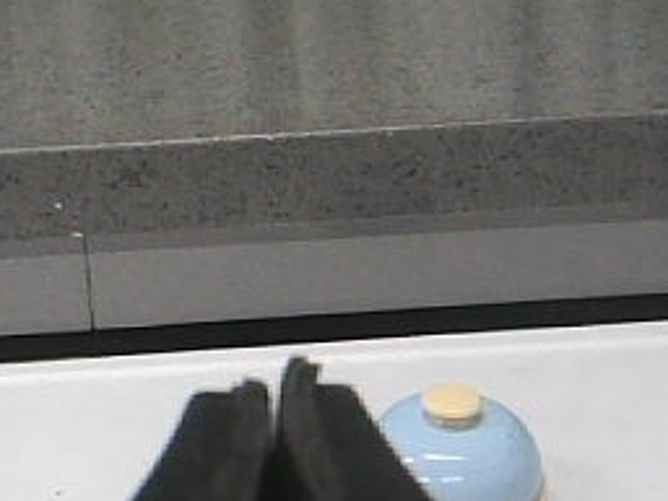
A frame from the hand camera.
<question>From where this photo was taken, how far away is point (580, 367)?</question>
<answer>0.53 m</answer>
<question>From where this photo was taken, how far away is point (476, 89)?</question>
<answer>0.55 m</answer>
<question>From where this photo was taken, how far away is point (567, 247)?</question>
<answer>0.54 m</answer>
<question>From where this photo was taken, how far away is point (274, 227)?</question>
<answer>0.53 m</answer>
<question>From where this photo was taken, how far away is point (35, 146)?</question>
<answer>0.50 m</answer>
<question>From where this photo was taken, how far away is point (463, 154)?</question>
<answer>0.52 m</answer>
